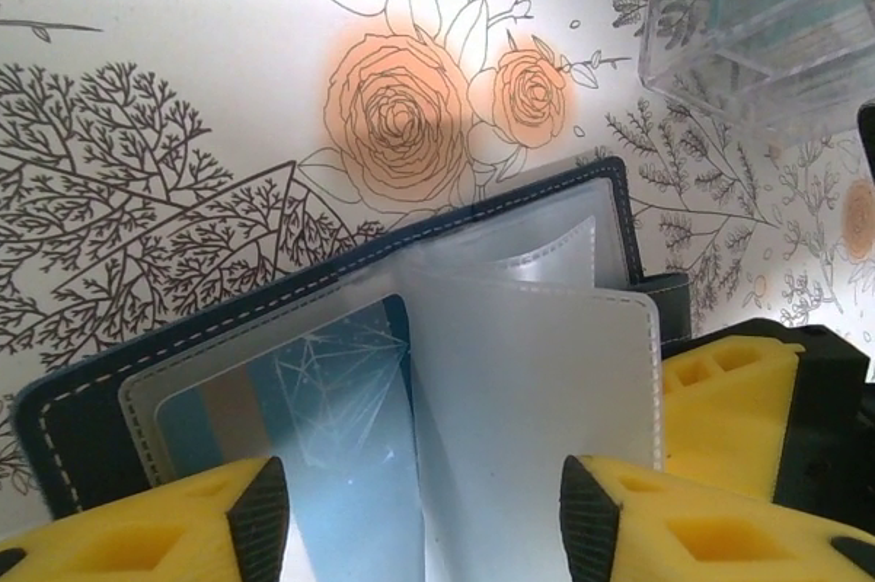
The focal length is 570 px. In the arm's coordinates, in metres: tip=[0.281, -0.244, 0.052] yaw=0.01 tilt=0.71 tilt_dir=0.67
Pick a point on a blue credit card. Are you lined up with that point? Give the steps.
Blue credit card: at (338, 408)
Going straight down, the gripper lands at: (333, 431)
Error right in the image: about 0.001 m
Error up in the image: about 0.004 m
Image right, in the arm's axes = (cos(yaw), sin(yaw)) = (cos(0.01), sin(0.01)) = (1.000, 0.010)
Image up, in the arm's axes = (-sin(yaw), cos(yaw)) = (-0.010, 1.000)
Move = error right * image right + error up * image up = 0.001 * (1.000, 0.010) + 0.004 * (-0.010, 1.000) = (0.001, 0.004) m
Goal = tip + move = (0.281, -0.244) + (0.001, 0.004) = (0.282, -0.240) m
Length of the move = sqrt(0.001^2 + 0.004^2) = 0.004 m
Lined up (within 0.02 m)? 0.004 < 0.02, so yes
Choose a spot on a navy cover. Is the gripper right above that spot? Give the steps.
Navy cover: at (90, 408)
Going straight down, the gripper lands at: (333, 431)
Error right in the image: about -0.046 m
Error up in the image: about 0.012 m
Image right, in the arm's axes = (cos(yaw), sin(yaw)) = (cos(0.01), sin(0.01)) = (1.000, 0.010)
Image up, in the arm's axes = (-sin(yaw), cos(yaw)) = (-0.010, 1.000)
Move = error right * image right + error up * image up = -0.046 * (1.000, 0.010) + 0.012 * (-0.010, 1.000) = (-0.046, 0.012) m
Goal = tip + move = (0.281, -0.244) + (-0.046, 0.012) = (0.235, -0.232) m
Length of the move = sqrt((-0.046)^2 + 0.012^2) = 0.048 m
Lined up (within 0.02 m)? 0.048 >= 0.02, so no
